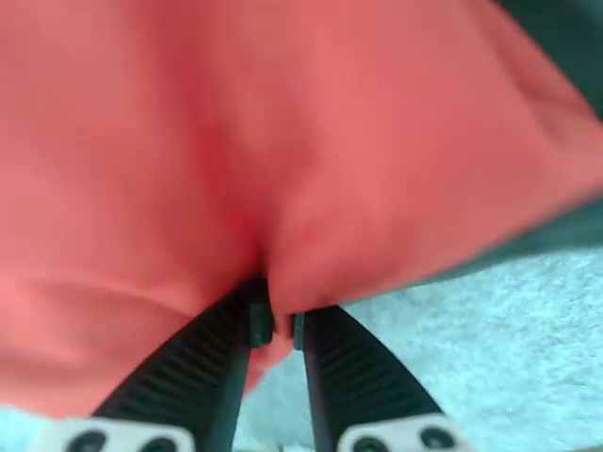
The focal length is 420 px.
Query: What's the distance from my viewpoint to pixel (585, 253)? Answer in a sentence.
Result: Pixel (585, 253) sits about 13.0 cm away.
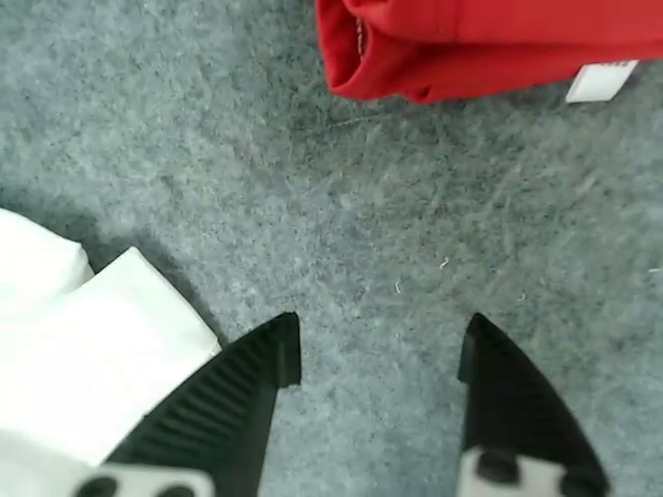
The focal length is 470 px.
Query: What's the distance from my viewpoint to the red shirt @ (498, 41)? Answer in a sentence.
Result: The red shirt @ (498, 41) sits about 10.7 cm away.
